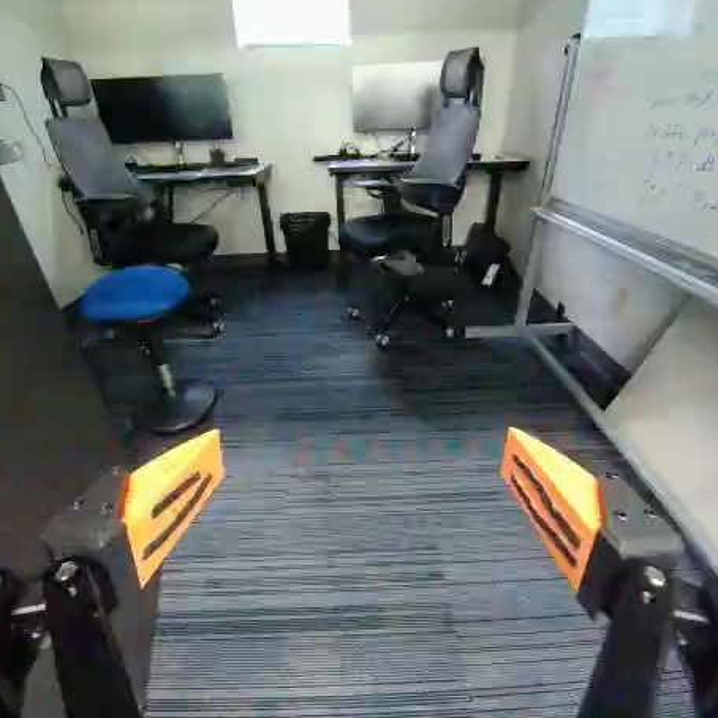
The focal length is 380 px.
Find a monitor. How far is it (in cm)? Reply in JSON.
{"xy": [176, 108], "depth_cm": 233.4}
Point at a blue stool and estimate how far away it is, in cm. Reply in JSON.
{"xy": [127, 299], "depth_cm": 116.5}
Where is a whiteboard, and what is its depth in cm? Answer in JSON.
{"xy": [704, 139], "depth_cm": 84.1}
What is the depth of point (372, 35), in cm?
229.6
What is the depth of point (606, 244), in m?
1.15
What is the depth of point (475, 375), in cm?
168.7
